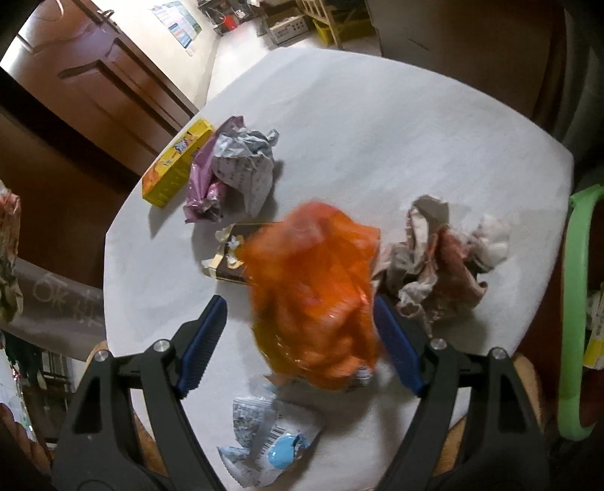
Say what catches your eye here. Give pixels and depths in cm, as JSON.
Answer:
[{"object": "grey-topped table", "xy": [378, 132], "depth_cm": 19.4}]

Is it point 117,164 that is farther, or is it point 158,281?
point 117,164

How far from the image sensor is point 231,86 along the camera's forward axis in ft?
1.116

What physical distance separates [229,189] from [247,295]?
0.114 metres

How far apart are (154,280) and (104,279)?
17.8 centimetres

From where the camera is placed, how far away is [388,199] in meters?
0.169

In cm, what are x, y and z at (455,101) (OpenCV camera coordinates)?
(16.5, -14.6, 17.4)

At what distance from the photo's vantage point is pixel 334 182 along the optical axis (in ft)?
0.630

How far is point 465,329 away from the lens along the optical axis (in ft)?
0.380

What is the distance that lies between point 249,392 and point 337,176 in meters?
0.194

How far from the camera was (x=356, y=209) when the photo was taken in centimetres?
17.6

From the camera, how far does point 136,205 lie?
0.318 meters

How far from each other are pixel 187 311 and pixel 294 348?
0.151 m

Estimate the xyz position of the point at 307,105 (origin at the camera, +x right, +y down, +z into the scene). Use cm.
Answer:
(0.9, -15.6, 24.2)

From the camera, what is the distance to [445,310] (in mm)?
108

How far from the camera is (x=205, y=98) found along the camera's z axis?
4.504ft

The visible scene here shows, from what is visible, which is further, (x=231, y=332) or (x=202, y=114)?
(x=202, y=114)
